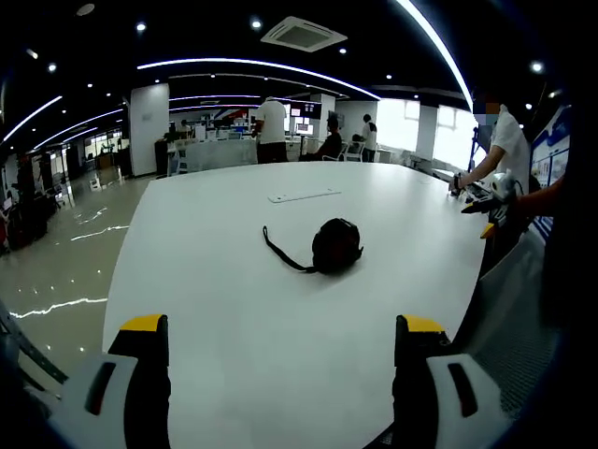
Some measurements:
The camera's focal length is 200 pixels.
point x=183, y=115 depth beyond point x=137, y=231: 4.8 metres.
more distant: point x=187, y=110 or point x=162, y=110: Point x=187, y=110.
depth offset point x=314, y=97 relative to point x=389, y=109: 1.1 metres.
